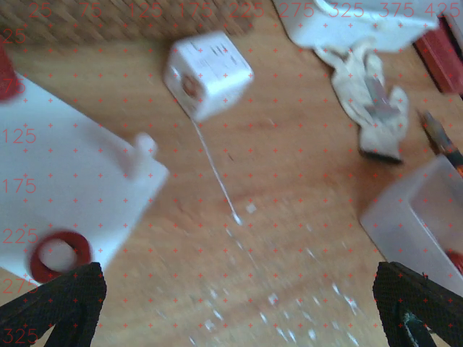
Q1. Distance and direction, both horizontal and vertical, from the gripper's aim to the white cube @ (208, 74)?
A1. The offset is 0.027 metres left and 0.046 metres up.

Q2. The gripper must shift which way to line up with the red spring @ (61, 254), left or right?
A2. The red spring @ (61, 254)? left.

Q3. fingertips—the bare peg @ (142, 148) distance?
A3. I estimate 0.116 metres.

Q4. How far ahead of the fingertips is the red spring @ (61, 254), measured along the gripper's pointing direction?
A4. 0.040 metres forward.

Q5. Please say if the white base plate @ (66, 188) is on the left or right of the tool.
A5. My answer: left.

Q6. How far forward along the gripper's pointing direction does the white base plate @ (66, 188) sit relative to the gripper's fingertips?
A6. Around 0.110 metres to go.

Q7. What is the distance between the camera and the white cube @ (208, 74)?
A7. Depth: 0.243 metres.

